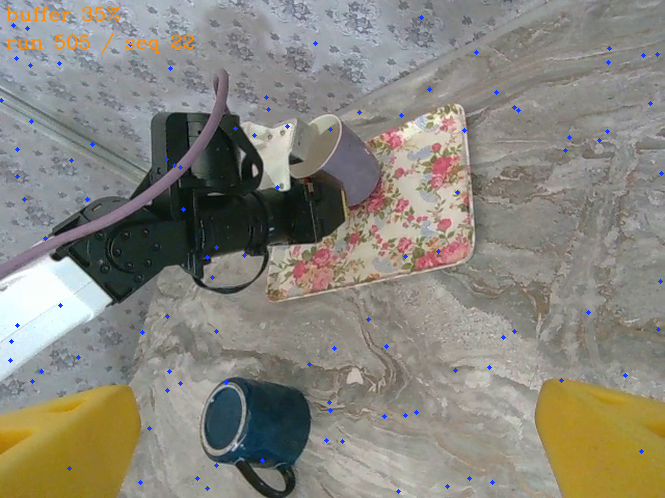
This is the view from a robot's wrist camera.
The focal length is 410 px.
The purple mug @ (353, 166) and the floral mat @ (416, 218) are 0.096 meters apart.
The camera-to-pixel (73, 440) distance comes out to 0.072 meters.
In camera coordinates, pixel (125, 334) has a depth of 0.821 meters.
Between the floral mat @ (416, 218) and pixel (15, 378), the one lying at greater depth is pixel (15, 378).
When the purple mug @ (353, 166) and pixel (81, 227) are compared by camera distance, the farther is the purple mug @ (353, 166).
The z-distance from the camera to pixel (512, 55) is 0.477 meters.
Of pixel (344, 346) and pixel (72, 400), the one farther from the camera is pixel (344, 346).
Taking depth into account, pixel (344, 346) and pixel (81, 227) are 0.287 meters apart.
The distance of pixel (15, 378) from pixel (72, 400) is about 0.777 meters.
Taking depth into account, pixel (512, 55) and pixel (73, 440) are 0.548 meters apart.
